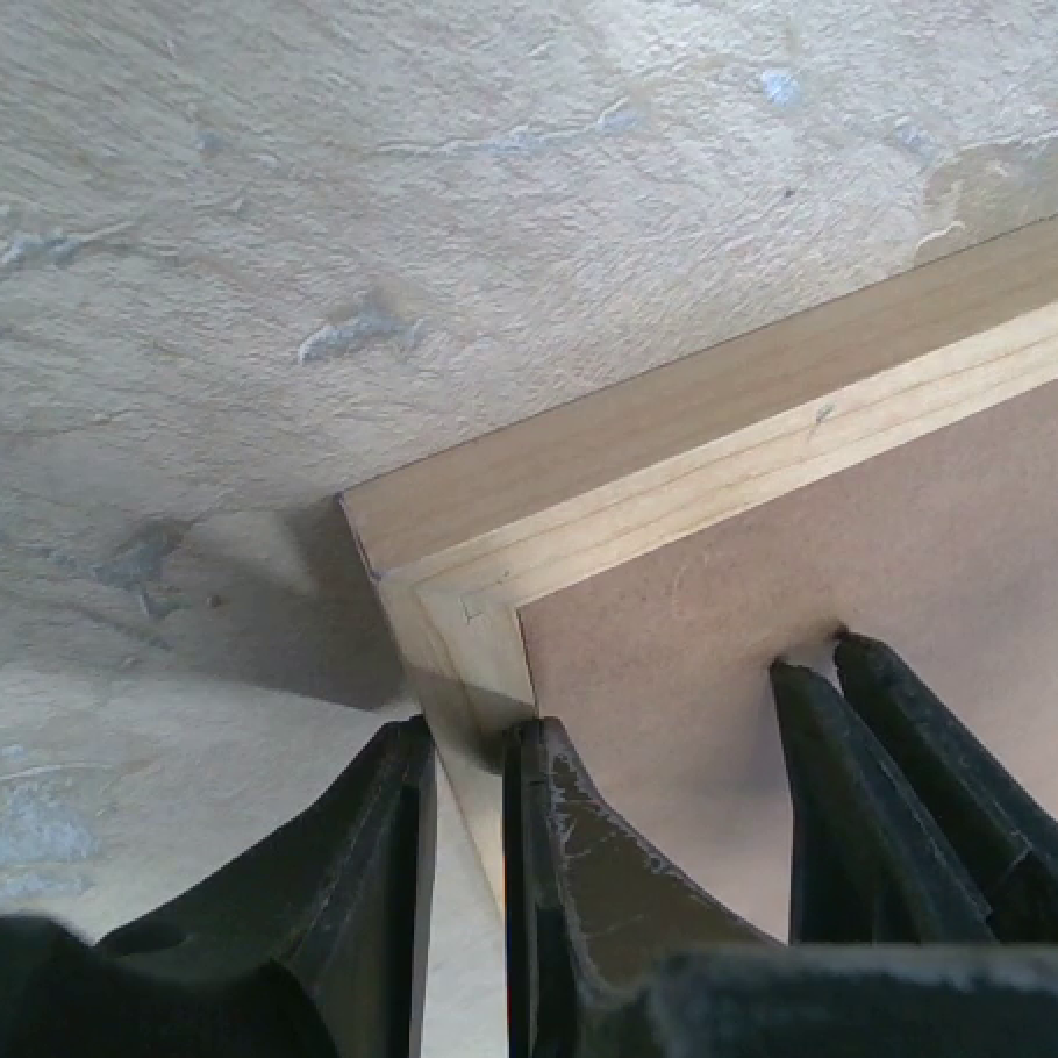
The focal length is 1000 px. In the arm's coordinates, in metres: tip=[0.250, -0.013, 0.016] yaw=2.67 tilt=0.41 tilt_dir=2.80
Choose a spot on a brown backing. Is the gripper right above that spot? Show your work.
Brown backing: at (1038, 512)
Spot straight below the gripper: (474, 736)
Offset right in the image ~ 0.110 m
Offset up in the image ~ 0.004 m
Image right, in the arm's axes = (cos(yaw), sin(yaw)) = (cos(2.67), sin(2.67)) = (-0.891, 0.454)
Image up, in the arm's axes = (-sin(yaw), cos(yaw)) = (-0.454, -0.891)
Move = offset right * image right + offset up * image up = 0.110 * (-0.891, 0.454) + 0.004 * (-0.454, -0.891) = (-0.100, 0.046) m
New position = tip + move = (0.250, -0.013) + (-0.100, 0.046) = (0.150, 0.033) m
Distance to move = sqrt((-0.100)**2 + 0.046**2) = 0.110 m
Lined up (within 0.02 m)? 0.110 >= 0.02, so no
